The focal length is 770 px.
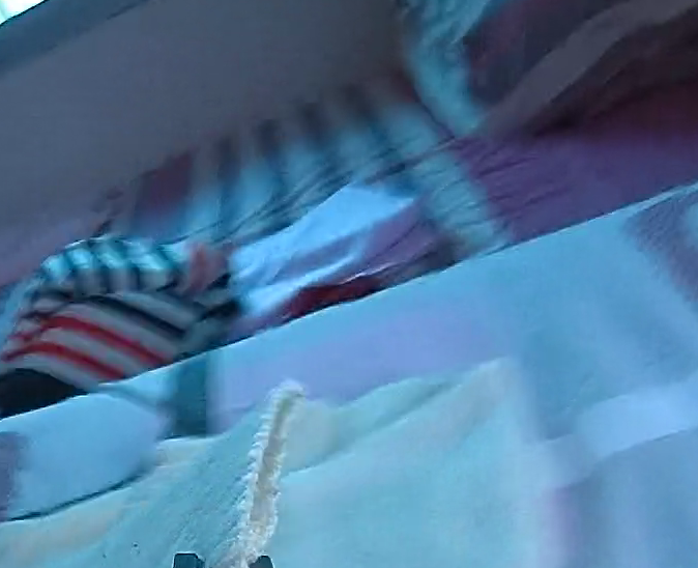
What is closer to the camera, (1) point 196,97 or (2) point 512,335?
(2) point 512,335

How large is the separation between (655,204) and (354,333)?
160 millimetres

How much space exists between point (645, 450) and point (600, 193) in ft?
2.501

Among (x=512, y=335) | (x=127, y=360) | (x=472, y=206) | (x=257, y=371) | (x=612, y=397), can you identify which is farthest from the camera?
(x=472, y=206)

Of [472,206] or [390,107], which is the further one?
[390,107]

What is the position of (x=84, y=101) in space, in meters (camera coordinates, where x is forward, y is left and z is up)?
(1.706, 0.604, 0.443)

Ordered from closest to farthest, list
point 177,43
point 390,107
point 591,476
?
point 591,476 → point 390,107 → point 177,43

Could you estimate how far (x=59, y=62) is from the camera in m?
1.670

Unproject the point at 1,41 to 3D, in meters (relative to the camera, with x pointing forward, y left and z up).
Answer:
(1.644, 0.797, 0.601)

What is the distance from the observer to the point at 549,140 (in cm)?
111.4

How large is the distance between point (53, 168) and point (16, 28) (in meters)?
0.359

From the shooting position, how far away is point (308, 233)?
3.330 feet

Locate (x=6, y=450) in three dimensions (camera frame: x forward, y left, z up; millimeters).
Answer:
(356, 172, -82)

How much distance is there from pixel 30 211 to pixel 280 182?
0.775 meters

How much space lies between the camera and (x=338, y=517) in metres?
0.238

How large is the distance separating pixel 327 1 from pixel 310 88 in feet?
0.690

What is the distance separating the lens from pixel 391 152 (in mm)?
1282

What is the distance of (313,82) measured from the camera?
1751 millimetres

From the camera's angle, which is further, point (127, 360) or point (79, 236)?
point (79, 236)

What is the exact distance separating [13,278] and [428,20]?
3.166ft

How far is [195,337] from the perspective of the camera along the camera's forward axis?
79.0 cm

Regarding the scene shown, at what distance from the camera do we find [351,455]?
260mm

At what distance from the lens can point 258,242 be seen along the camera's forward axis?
109.5 centimetres
